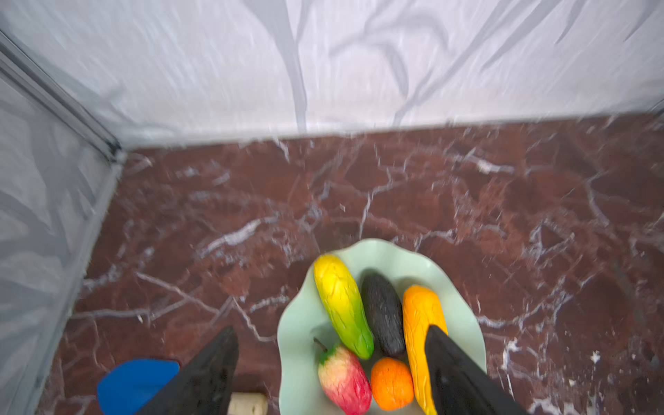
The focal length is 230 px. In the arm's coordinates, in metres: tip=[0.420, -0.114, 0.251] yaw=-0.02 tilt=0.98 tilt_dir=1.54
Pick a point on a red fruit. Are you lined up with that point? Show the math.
Red fruit: at (344, 382)
Going straight down, the gripper lands at: (326, 345)
Gap right in the picture ≈ 0.019 m
Gap up in the picture ≈ -0.034 m
Picture right, in the arm's axes = (cos(yaw), sin(yaw)) = (cos(-0.02), sin(-0.02)) = (1.000, -0.020)
Picture up, in the arm's axes = (-sin(yaw), cos(yaw)) = (0.020, 1.000)
Move = gap right × picture right + gap up × picture up = 0.019 × (1.000, -0.020) + (-0.034) × (0.020, 1.000) = (0.018, -0.034) m
Goal = tip + move = (0.420, -0.114) + (0.018, -0.034) = (0.438, -0.148) m
Length of the move = √(0.018² + (-0.034)²) = 0.038 m
Lined up (within 0.02 m)? 0.038 ≥ 0.02, so no
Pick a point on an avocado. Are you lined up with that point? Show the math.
Avocado: at (381, 301)
Going straight down, the gripper lands at: (326, 345)
Gap right in the picture ≈ 0.066 m
Gap up in the picture ≈ 0.042 m
Picture right, in the arm's axes = (cos(yaw), sin(yaw)) = (cos(-0.02), sin(-0.02)) = (1.000, -0.020)
Picture up, in the arm's axes = (-sin(yaw), cos(yaw)) = (0.020, 1.000)
Move = gap right × picture right + gap up × picture up = 0.066 × (1.000, -0.020) + 0.042 × (0.020, 1.000) = (0.067, 0.041) m
Goal = tip + move = (0.420, -0.114) + (0.067, 0.041) = (0.487, -0.073) m
Length of the move = √(0.067² + 0.041²) = 0.079 m
Lined up (within 0.02 m)? 0.079 ≥ 0.02, so no
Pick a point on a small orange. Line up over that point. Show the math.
Small orange: at (393, 391)
Going straight down, the gripper lands at: (326, 345)
Gap right in the picture ≈ 0.071 m
Gap up in the picture ≈ -0.043 m
Picture right, in the arm's axes = (cos(yaw), sin(yaw)) = (cos(-0.02), sin(-0.02)) = (1.000, -0.020)
Picture up, in the arm's axes = (-sin(yaw), cos(yaw)) = (0.020, 1.000)
Move = gap right × picture right + gap up × picture up = 0.071 × (1.000, -0.020) + (-0.043) × (0.020, 1.000) = (0.070, -0.044) m
Goal = tip + move = (0.420, -0.114) + (0.070, -0.044) = (0.490, -0.158) m
Length of the move = √(0.070² + (-0.044)²) = 0.083 m
Lined up before moving (within 0.02 m)? 0.083 ≥ 0.02, so no
